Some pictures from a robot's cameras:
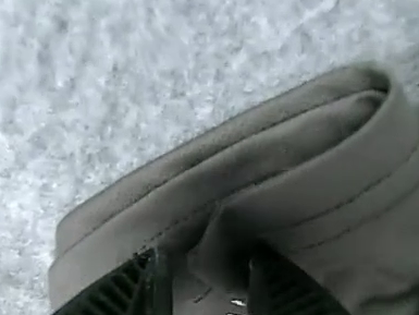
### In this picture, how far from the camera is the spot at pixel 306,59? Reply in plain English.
11.5 centimeters.

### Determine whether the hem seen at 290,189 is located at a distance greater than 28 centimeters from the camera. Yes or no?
No

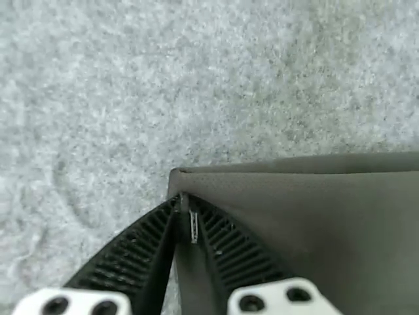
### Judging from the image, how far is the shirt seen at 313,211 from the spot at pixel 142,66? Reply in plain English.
About 9.2 centimeters.

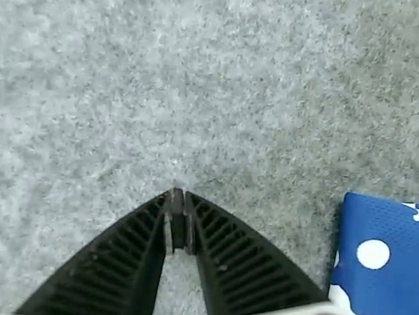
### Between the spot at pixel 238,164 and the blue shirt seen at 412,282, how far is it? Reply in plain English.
Roughly 6.8 centimeters.

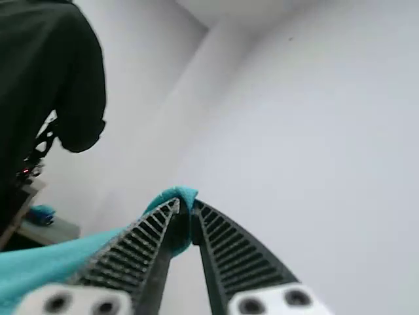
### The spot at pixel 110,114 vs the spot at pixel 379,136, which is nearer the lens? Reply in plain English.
Should be the spot at pixel 379,136.

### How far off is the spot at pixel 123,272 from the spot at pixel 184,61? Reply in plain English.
It's about 198.8 centimeters.

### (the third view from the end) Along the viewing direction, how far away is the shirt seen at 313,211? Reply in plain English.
12.4 centimeters.

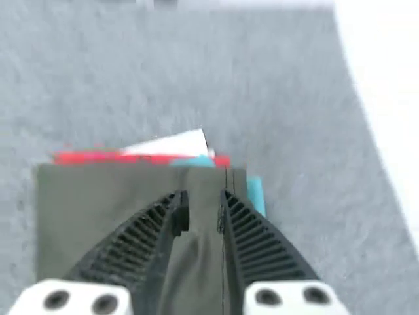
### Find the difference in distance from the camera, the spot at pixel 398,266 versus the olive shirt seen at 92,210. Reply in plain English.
9.5 centimeters.

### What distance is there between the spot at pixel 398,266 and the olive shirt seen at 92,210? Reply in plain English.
Around 33.8 centimeters, point to point.

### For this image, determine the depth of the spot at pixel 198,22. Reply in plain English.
The depth is 38.8 centimeters.

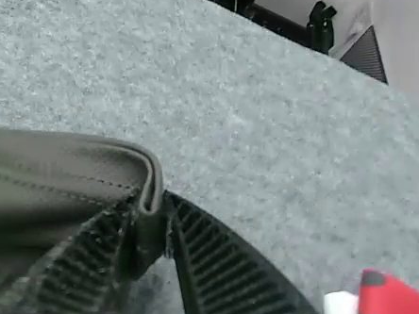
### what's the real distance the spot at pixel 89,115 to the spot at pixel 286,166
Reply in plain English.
Just about 11.9 centimeters.

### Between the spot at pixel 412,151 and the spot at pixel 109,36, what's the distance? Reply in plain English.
It comes to 22.5 centimeters.

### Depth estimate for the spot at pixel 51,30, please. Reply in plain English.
I'd say 25.4 centimeters.

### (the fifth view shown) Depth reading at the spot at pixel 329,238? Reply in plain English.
That's 33.4 centimeters.

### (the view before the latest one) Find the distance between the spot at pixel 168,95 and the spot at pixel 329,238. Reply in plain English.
Approximately 24.5 centimeters.

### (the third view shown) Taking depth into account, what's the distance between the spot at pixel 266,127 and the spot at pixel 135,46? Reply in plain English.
It's about 5.4 centimeters.

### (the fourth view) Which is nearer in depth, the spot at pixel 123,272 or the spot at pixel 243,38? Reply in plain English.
That's the spot at pixel 123,272.

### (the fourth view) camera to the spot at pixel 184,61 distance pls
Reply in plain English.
196.3 centimeters or so.

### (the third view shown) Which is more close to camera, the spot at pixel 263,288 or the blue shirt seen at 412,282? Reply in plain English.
The spot at pixel 263,288 sits closer.

